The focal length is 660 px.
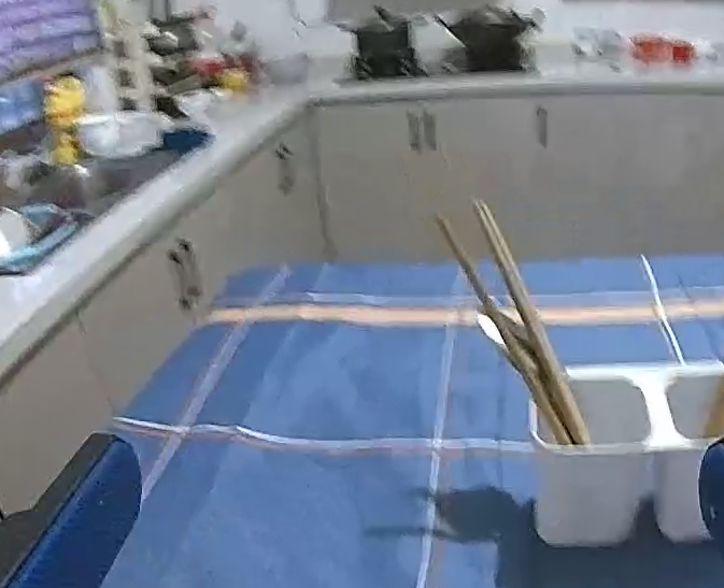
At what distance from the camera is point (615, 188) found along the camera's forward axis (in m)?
2.214

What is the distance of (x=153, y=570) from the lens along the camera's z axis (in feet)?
1.339

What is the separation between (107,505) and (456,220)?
2.334 meters

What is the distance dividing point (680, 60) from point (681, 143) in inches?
16.27

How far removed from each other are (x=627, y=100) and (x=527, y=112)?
0.354 metres

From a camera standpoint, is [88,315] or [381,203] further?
[381,203]

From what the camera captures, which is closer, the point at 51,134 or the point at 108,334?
the point at 108,334

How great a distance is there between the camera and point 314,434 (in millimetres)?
531

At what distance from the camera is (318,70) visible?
2.589m

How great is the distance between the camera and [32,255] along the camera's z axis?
1.079m

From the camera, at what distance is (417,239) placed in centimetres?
244.4

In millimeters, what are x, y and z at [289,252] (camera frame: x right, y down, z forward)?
(-225, -129, 2053)

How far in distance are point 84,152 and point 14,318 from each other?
3.216 ft

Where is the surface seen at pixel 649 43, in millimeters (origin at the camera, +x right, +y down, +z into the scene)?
(1124, -984, 2299)

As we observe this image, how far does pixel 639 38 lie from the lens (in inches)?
94.54

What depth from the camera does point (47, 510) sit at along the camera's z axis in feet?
0.290

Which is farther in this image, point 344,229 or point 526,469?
point 344,229

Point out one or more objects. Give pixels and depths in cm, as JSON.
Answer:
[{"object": "white two-compartment utensil holder", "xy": [626, 478], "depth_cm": 35.1}]
